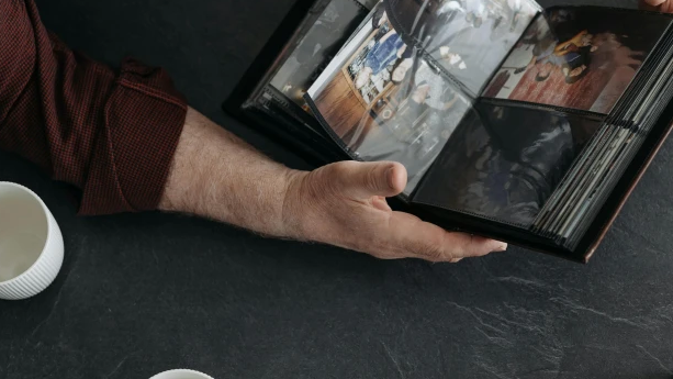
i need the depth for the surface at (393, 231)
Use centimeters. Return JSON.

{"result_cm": 92.7}

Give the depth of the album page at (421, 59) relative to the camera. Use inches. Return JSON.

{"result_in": 37.3}

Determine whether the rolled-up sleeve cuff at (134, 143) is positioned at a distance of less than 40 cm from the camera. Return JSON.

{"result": false}

